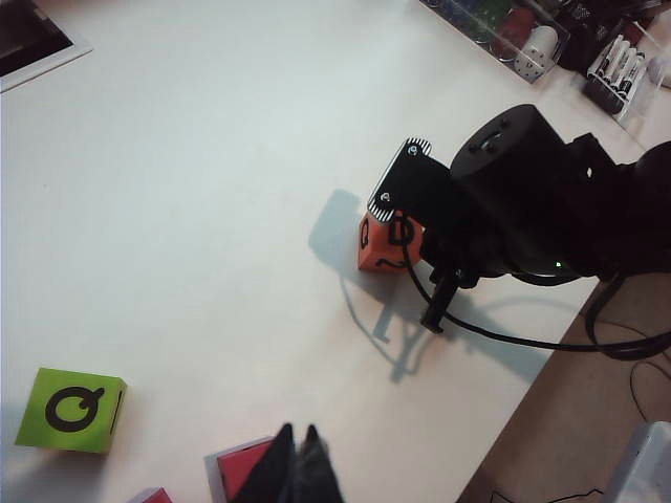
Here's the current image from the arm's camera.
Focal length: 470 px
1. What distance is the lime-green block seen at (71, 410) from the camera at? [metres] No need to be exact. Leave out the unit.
0.32
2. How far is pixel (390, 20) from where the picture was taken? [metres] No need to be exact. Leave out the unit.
0.62
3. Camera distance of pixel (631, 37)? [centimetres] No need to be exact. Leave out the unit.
72
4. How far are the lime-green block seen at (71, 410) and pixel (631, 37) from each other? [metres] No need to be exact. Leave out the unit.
0.85
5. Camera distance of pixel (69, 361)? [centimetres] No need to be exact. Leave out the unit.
37
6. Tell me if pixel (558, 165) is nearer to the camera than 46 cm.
yes
